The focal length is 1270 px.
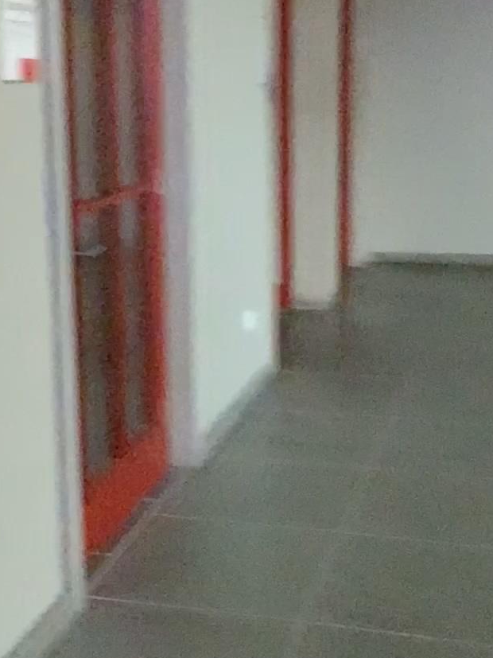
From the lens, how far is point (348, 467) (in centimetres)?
483

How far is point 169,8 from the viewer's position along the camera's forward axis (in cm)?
436

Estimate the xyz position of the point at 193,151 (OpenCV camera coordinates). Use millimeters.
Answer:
(-196, -659, 4663)

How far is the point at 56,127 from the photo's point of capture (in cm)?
327

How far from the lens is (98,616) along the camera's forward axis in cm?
357

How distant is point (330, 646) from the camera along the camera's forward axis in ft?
11.2

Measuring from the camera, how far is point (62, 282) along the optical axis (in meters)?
3.39

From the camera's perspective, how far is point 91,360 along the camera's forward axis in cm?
391

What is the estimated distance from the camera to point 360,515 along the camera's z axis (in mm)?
4359

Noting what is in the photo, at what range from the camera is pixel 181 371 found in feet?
15.5
